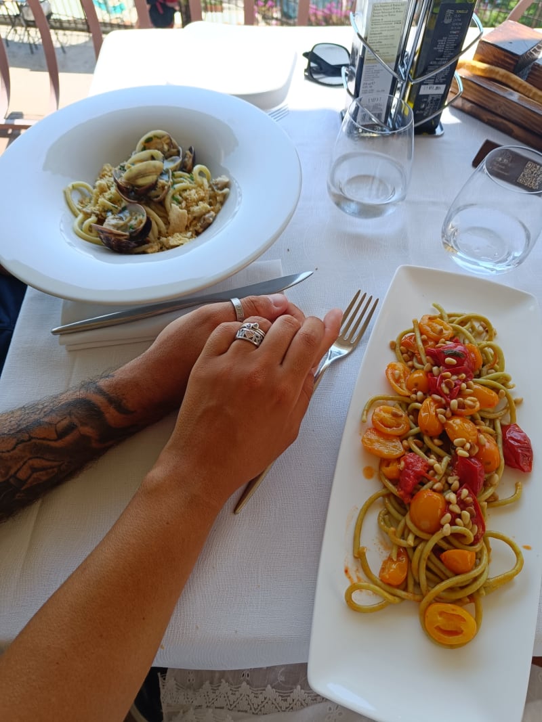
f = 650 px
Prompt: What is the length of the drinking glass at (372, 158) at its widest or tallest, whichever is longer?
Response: About 11.7 cm

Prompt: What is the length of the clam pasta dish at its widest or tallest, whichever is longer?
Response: About 13.8 cm

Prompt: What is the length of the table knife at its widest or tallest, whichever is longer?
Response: About 21.7 cm

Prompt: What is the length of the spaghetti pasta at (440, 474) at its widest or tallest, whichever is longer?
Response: About 21.7 cm

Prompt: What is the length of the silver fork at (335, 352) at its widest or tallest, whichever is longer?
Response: About 20.5 cm

